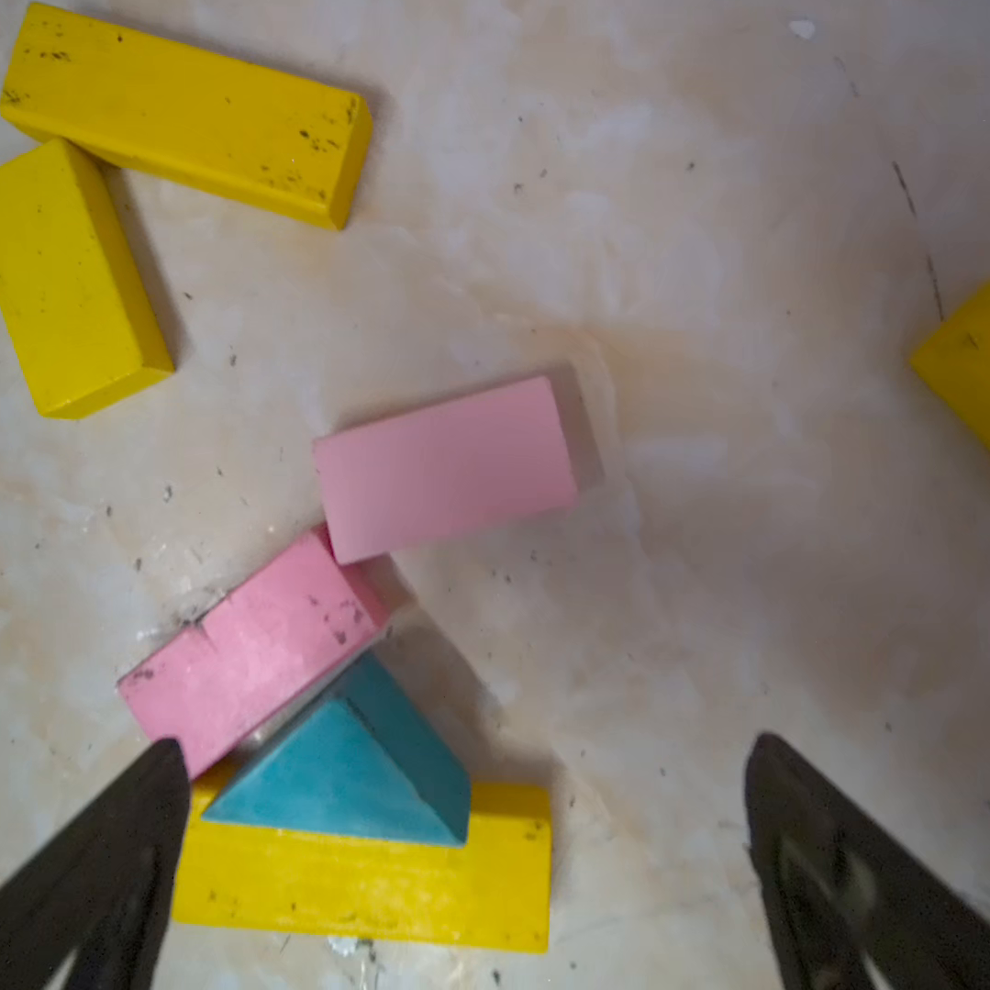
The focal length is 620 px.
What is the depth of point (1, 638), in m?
0.167
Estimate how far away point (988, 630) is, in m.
0.156
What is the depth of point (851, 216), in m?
0.163
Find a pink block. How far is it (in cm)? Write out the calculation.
Location: (298, 620)
Endpoints: (150, 736), (359, 572)
Size in the image = √((359 - 150)² + (736 - 572)²) = 266 px
Real size ≈ 6.3 cm
Distance from the camera = focal length × real size / size in the image = 620 × 6.3 / 266 = 14.7 cm
